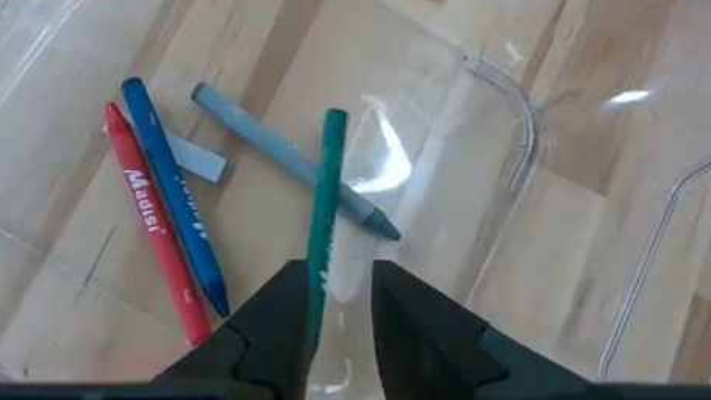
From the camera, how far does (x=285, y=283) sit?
0.297 ft

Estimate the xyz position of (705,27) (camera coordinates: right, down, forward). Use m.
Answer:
(0.147, -0.073, 0.229)

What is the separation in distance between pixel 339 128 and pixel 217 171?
0.150 feet

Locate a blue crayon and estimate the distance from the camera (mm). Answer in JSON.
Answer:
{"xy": [174, 202], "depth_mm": 166}

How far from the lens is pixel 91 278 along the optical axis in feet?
0.537

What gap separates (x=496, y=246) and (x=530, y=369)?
5.24 inches

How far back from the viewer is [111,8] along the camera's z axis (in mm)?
179

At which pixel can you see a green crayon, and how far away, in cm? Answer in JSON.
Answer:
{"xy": [327, 210], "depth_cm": 17.0}

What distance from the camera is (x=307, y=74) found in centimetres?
19.1

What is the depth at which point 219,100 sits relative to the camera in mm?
181

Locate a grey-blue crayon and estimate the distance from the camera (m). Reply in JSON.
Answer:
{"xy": [266, 149], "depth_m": 0.180}

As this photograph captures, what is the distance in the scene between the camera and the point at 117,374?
16.1 centimetres

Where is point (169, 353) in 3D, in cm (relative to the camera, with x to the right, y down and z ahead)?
(-6.3, 5.2, 16.5)

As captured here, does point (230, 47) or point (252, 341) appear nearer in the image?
point (252, 341)

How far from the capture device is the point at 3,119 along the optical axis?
0.166 m

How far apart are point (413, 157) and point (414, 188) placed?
12 millimetres

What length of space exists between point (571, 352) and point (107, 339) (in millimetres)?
165

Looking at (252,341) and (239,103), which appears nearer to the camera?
(252,341)

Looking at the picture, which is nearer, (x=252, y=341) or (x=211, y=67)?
(x=252, y=341)

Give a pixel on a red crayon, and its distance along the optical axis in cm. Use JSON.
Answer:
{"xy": [157, 232], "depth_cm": 16.5}

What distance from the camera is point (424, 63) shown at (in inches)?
7.91
